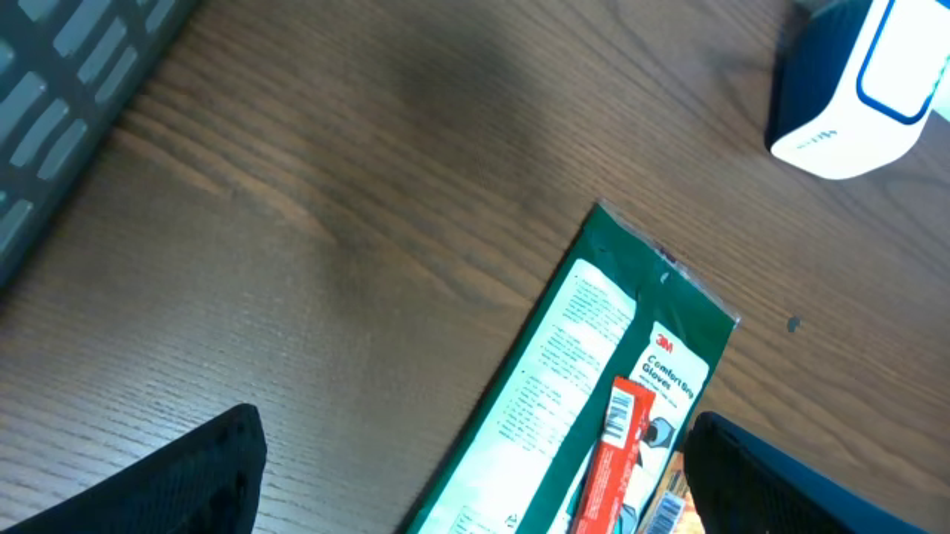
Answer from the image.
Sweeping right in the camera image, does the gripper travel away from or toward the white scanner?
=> toward
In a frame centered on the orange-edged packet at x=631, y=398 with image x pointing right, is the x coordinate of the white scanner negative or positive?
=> positive
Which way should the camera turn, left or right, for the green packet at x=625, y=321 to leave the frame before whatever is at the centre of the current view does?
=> left
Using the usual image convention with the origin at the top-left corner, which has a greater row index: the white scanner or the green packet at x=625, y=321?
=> the green packet
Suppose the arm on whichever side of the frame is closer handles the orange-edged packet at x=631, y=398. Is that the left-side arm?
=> no
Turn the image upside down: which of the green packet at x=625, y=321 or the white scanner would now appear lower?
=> the white scanner
